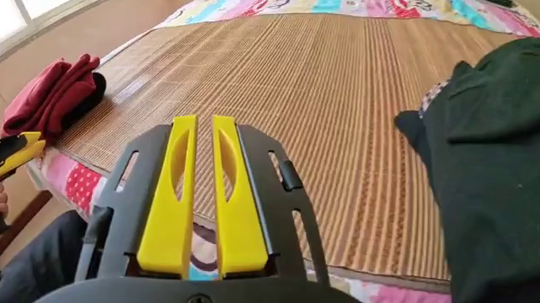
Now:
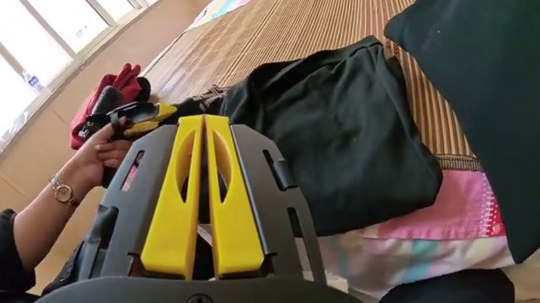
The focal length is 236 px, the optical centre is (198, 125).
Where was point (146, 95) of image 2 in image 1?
[99, 96]
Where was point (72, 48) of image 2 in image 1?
[28, 12]
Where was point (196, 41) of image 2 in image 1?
[166, 45]
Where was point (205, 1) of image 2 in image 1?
[183, 0]
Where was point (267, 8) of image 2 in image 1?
[256, 34]
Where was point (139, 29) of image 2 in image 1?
[106, 10]
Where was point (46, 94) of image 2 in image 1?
out of view
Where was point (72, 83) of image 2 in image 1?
[19, 53]
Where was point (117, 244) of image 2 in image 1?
on the gripper
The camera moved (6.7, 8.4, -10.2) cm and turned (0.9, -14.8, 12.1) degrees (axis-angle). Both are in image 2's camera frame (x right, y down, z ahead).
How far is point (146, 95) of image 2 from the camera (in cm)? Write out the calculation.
In image 1: (99, 96)
Lens distortion: small
With the camera's turn undone = (99, 96) rotated by (-0.9, 14.8, -12.1) degrees = (162, 115)
Shift in y = 115 − 95 = 20 px
Pixels from centre = 115 − 125 = -10 px
Depth = (focal length × move down − pixels from centre × move ahead) / shift = (236 × 8.4 − (-10) × (-10.2)) / 20 = (1982.4 − 102) / 20 = 1880.4 / 20 = 94.0 cm
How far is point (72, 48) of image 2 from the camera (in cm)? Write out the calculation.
In image 1: (28, 12)
Lens distortion: too large to triangulate
Depth by eye ≈ 184.1 cm
